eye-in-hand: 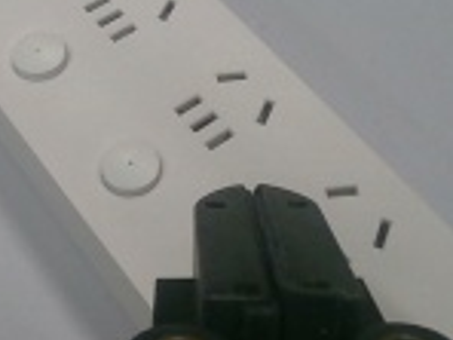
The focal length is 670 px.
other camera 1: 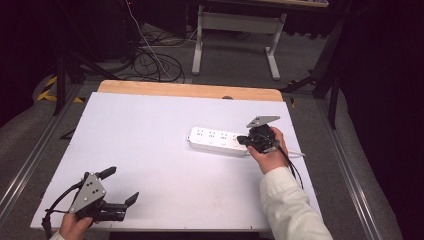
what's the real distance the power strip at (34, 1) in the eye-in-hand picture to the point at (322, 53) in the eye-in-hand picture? 92 millimetres
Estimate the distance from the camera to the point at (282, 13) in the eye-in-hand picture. 226 millimetres
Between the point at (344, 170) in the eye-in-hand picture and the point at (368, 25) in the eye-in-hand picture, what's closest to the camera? the point at (344, 170) in the eye-in-hand picture
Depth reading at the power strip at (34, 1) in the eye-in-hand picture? 180 millimetres
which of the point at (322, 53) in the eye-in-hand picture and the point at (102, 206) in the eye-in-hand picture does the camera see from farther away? the point at (322, 53) in the eye-in-hand picture
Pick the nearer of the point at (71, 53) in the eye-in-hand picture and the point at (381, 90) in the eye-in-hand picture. the point at (71, 53) in the eye-in-hand picture
